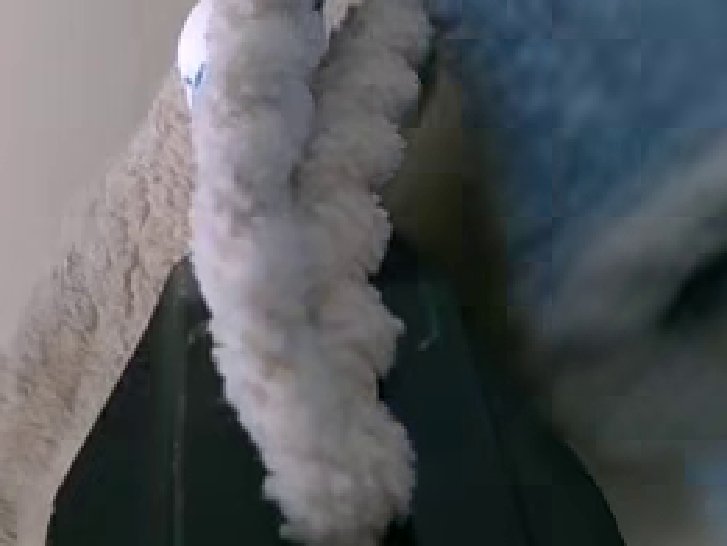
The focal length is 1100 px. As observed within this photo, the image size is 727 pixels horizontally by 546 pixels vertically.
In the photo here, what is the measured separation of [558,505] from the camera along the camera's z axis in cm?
6.4

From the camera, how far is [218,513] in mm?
60

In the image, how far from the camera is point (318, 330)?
0.218 ft

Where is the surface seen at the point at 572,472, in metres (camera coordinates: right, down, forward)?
(0.012, 0.011, 0.066)

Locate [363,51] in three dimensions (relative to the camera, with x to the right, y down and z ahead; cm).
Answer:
(0.0, -1.6, 8.1)

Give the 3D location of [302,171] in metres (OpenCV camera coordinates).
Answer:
(-0.004, -0.007, 0.072)

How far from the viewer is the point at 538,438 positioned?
0.219ft

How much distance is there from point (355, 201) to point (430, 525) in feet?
0.069

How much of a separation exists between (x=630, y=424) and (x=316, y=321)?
27mm

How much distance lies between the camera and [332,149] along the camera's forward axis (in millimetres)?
73

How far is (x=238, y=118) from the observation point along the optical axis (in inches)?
2.75

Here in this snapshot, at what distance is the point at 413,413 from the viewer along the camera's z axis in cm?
6.5

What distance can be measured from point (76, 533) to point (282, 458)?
0.040ft

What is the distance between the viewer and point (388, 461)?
0.063 metres

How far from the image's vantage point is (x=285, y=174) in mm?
70
